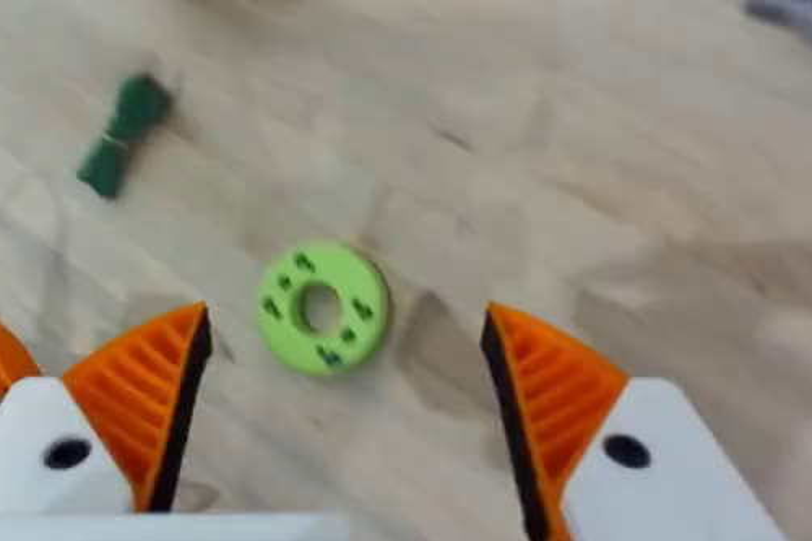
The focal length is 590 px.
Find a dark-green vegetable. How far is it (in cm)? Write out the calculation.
Location: (120, 134)
Edges: (90, 186), (156, 81)
Apparent span = sqrt((156 - 90)^2 + (186 - 81)^2) = 124 px
Physical span: about 9.4 cm
Distance = focal length * physical span / apparent span = 590 * 9.4 / 124 = 44.7 cm
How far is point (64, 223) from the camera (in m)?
0.497
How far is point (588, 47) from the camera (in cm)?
33.8
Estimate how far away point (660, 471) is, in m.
0.107
